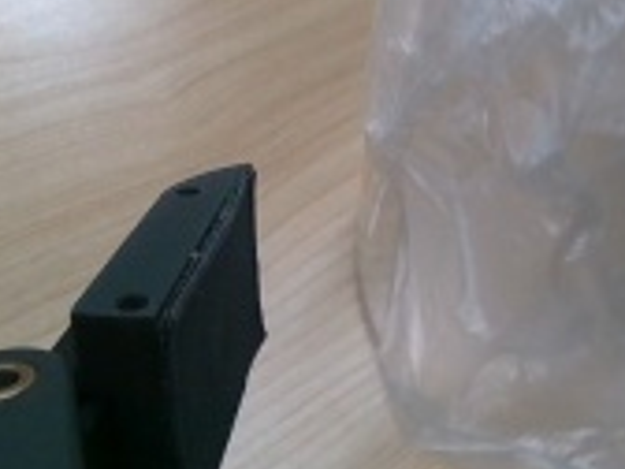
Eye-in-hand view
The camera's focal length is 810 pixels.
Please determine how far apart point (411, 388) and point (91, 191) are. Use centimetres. 11.4
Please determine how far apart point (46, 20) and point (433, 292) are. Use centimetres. 17.1
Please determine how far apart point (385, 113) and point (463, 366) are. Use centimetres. 9.4
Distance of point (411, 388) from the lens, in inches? 8.8
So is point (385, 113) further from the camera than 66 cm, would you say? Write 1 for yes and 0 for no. 0
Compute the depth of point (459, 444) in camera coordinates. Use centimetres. 21.7
